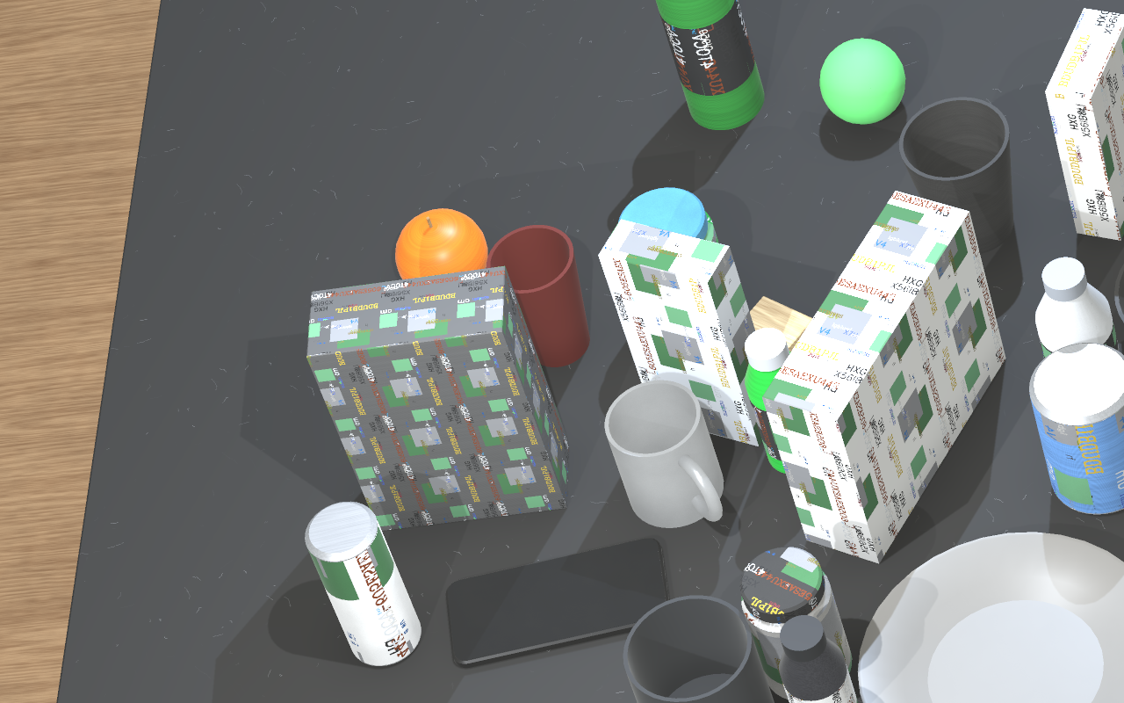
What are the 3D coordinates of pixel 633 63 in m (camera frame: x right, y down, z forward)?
(0.057, -0.227, 3.841)

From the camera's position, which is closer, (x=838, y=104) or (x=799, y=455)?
(x=799, y=455)

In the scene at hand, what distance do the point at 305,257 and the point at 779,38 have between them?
411 mm

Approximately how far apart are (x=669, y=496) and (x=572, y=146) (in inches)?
15.85

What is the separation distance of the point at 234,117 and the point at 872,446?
2.424 ft

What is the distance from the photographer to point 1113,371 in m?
3.39

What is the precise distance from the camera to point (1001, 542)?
11.248 feet

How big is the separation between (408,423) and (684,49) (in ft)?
1.34

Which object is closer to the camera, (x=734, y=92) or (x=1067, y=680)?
(x=1067, y=680)

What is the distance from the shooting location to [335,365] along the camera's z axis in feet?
11.31

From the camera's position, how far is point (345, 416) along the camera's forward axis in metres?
3.49

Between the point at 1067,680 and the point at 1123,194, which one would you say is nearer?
the point at 1067,680

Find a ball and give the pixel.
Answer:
[862, 81]

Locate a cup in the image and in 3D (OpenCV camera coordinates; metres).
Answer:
(963, 163), at (0.301, -0.141, 3.642)

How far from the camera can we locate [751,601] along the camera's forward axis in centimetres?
333.4

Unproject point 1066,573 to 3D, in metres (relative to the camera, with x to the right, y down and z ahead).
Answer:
(0.354, 0.155, 3.408)

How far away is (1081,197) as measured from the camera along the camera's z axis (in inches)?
141.20

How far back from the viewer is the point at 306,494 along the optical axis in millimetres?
3632

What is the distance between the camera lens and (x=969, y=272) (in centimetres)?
346.6
